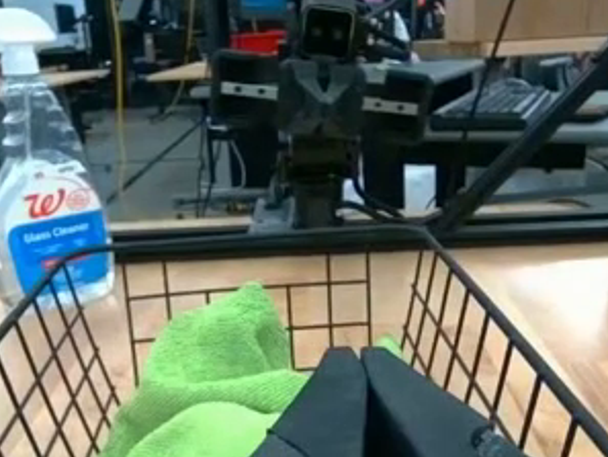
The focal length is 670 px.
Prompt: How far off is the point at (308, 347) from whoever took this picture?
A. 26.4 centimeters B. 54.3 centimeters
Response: B

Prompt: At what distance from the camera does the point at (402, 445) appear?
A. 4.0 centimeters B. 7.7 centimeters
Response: B

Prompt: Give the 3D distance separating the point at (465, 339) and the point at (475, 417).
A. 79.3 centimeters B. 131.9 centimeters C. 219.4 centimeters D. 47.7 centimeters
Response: D

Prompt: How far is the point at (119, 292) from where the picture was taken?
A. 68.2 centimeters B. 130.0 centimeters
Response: A

